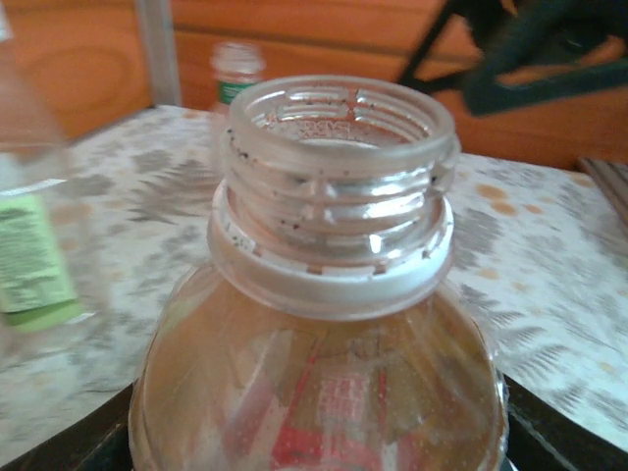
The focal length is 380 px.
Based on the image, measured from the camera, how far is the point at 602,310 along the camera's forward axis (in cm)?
32.0

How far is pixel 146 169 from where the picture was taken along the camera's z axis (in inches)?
18.69

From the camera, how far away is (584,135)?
586mm

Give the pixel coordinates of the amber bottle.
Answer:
[329, 324]

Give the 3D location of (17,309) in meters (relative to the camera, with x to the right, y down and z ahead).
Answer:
(-0.170, 0.043, 0.216)

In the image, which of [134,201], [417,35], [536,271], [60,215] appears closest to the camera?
[60,215]

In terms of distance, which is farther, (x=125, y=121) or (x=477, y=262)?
(x=125, y=121)

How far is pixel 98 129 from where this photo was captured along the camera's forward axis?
0.583 meters

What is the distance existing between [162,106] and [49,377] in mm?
555

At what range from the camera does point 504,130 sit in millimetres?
603

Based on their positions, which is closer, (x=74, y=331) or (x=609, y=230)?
(x=74, y=331)

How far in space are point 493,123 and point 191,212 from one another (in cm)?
48.1

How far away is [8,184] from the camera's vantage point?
0.188m

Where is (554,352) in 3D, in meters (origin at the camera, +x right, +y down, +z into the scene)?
(0.177, 0.087, 0.279)

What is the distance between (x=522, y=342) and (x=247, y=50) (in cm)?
32.3

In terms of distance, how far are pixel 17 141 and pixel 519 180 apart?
0.548 metres

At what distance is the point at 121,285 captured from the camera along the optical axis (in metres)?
0.307

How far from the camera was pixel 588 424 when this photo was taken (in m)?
0.234
